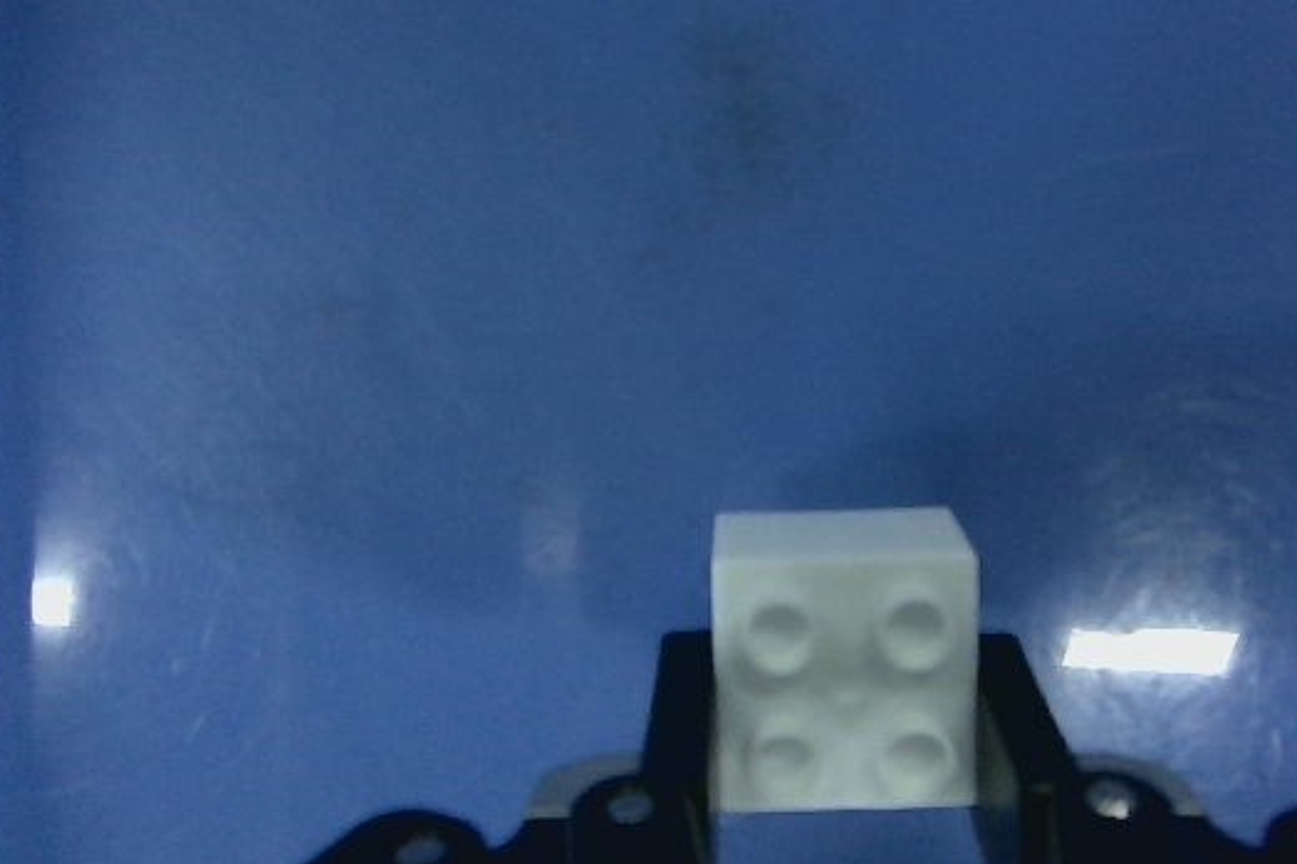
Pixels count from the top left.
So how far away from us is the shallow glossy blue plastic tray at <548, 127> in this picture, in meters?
roughly 0.161 m
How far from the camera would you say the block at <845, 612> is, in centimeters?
roughly 14.2 cm
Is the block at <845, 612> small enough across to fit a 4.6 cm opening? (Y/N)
Y
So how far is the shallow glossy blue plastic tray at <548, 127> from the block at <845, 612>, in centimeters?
roughly 7.7 cm
